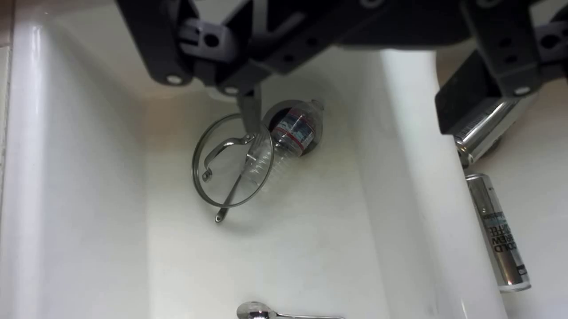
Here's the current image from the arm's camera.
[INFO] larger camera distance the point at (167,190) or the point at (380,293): The point at (167,190).
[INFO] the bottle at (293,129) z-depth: 32 cm.
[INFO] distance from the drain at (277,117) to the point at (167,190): 14 cm.
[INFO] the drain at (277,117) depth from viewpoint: 33 cm.
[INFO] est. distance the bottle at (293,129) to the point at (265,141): 3 cm.
